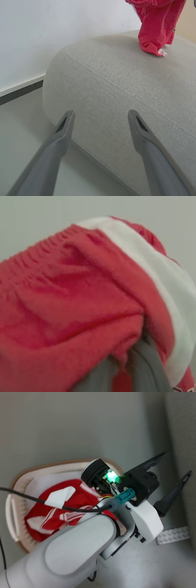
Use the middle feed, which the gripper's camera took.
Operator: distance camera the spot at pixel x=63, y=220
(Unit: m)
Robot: 0.419m
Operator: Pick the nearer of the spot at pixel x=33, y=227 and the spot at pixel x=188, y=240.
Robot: the spot at pixel x=33, y=227
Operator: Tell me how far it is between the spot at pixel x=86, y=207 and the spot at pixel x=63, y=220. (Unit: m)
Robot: 0.050m
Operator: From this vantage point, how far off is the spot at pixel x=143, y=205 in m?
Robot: 0.464m
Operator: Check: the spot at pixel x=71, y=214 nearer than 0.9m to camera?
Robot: yes
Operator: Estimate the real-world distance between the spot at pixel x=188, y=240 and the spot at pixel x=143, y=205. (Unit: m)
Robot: 0.170m
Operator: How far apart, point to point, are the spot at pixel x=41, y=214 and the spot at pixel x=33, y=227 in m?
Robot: 0.028m
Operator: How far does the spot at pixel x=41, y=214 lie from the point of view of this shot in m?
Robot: 0.402m
